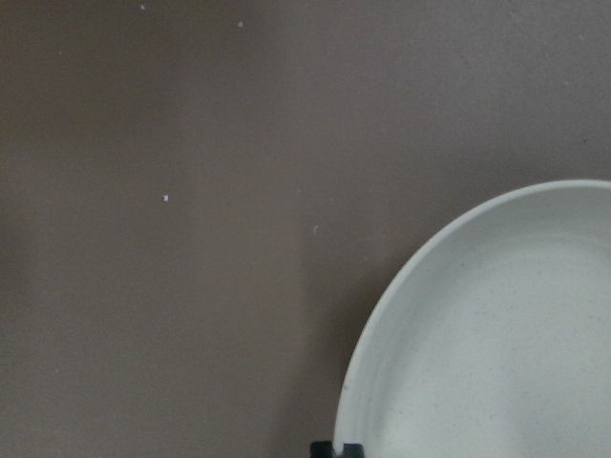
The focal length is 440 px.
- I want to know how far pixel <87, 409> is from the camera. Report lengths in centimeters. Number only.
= 16.3
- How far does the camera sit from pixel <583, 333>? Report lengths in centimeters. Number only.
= 18.8
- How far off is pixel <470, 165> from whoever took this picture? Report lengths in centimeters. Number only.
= 18.9
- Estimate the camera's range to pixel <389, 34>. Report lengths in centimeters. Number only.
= 19.0
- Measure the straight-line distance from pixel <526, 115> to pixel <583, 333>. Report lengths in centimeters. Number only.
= 9.7
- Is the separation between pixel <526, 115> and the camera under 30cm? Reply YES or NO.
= YES.
